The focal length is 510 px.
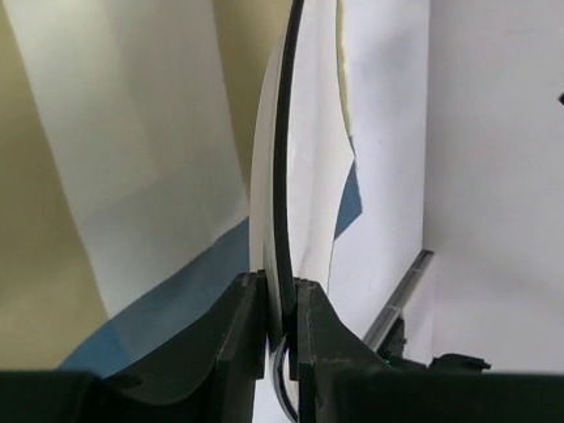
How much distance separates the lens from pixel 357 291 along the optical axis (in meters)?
0.62

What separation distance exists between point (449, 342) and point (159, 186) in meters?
0.86

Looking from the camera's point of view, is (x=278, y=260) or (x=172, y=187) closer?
(x=278, y=260)

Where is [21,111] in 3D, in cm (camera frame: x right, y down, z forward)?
(-11.1, -4.2, 22.2)

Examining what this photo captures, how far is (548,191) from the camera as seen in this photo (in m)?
0.79

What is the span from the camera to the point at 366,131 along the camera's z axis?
571 millimetres

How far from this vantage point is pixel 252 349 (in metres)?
0.13

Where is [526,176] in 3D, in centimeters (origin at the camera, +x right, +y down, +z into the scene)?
(38.8, -5.5, 80.0)

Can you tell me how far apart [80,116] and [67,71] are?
0.068ft

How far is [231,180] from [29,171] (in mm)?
142

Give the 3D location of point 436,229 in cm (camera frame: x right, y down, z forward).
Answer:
(27.8, 3.2, 91.4)

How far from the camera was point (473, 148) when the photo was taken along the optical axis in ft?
2.71

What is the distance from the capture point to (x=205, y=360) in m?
0.09

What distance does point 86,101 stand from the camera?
244 millimetres

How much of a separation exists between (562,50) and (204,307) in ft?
2.11

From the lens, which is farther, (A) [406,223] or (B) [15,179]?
(A) [406,223]

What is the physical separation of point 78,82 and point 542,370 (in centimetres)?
96.1

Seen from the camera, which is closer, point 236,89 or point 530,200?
point 236,89

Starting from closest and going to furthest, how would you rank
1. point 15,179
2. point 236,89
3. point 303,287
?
point 303,287 < point 15,179 < point 236,89

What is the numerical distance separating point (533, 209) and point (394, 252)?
26.3cm

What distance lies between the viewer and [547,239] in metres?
0.82

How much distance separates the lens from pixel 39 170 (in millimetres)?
232

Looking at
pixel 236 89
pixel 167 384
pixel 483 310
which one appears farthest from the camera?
pixel 483 310
